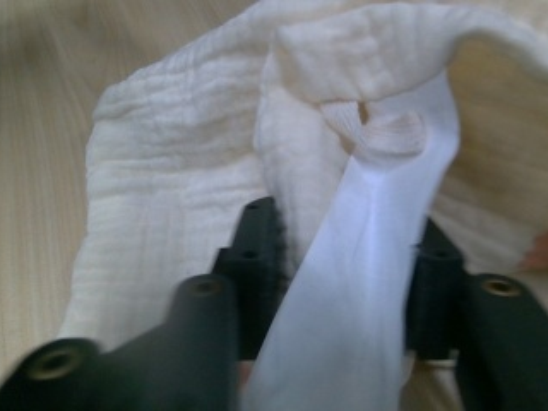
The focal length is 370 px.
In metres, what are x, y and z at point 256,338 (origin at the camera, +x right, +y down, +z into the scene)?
(-0.004, 0.027, 0.076)

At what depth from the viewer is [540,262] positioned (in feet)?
0.305

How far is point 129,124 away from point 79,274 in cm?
6.6

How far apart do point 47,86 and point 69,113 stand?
35 mm

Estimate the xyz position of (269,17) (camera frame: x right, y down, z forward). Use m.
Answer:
(-0.001, -0.070, 0.139)

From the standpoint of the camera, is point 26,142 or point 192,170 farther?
point 26,142

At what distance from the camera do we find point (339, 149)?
11.6 centimetres

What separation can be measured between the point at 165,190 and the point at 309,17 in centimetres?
8.1

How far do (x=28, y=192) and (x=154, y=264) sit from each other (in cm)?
10.4

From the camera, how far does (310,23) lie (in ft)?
0.427

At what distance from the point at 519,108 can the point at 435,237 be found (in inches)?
1.92

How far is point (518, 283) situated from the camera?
6.9 centimetres

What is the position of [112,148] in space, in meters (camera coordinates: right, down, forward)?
(-0.067, -0.024, 0.158)

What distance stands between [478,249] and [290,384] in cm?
6.6

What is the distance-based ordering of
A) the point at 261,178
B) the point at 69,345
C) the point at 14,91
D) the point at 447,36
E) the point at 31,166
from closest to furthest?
1. the point at 69,345
2. the point at 447,36
3. the point at 261,178
4. the point at 31,166
5. the point at 14,91

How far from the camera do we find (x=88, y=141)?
0.185m

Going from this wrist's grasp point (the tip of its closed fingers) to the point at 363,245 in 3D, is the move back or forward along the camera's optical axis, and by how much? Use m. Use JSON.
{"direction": "back", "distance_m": 0.028}

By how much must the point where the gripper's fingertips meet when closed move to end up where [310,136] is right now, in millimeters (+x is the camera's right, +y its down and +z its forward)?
(-3, -29, 8)

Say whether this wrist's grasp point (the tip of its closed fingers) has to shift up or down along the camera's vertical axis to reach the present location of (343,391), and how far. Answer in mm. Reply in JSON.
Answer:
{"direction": "down", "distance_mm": 29}

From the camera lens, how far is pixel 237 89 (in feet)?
0.471

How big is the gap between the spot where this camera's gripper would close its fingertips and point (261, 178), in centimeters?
3.1

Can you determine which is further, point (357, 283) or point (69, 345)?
point (357, 283)

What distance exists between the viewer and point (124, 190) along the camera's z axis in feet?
0.466

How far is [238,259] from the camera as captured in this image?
76 millimetres

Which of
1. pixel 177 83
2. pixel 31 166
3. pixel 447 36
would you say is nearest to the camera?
pixel 447 36

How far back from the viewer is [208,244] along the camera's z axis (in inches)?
4.44
